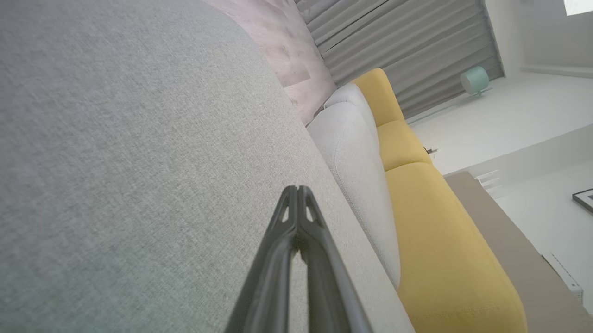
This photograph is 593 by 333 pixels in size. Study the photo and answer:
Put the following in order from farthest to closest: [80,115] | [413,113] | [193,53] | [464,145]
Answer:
1. [413,113]
2. [464,145]
3. [193,53]
4. [80,115]

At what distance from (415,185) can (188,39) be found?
1412 mm

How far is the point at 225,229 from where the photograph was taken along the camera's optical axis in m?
0.165

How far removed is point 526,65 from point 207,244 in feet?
13.927

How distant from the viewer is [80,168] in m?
0.108

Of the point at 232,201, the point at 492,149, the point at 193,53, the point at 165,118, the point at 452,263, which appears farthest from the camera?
the point at 492,149

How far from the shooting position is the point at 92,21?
5.55 inches

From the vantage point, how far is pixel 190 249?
138mm

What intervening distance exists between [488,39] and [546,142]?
6.974 feet

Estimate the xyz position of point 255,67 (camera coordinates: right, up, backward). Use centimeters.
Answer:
(-6.0, 15.9, -32.8)

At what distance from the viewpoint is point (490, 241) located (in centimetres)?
113.5

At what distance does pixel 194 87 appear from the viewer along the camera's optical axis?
0.196 meters

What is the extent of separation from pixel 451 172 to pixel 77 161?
214.5cm

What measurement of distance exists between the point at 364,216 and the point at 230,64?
55.4 cm

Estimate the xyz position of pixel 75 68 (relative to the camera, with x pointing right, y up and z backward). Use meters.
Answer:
(-0.124, 0.061, -0.121)

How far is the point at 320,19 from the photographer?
309.9cm

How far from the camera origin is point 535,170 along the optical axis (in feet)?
5.230

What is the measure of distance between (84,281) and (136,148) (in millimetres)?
74

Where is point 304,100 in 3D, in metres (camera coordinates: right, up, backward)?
(0.066, 0.587, -1.748)

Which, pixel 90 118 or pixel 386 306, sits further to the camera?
pixel 386 306

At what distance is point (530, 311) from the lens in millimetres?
801

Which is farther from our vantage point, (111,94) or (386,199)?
(386,199)

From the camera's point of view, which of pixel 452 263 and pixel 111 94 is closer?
pixel 111 94
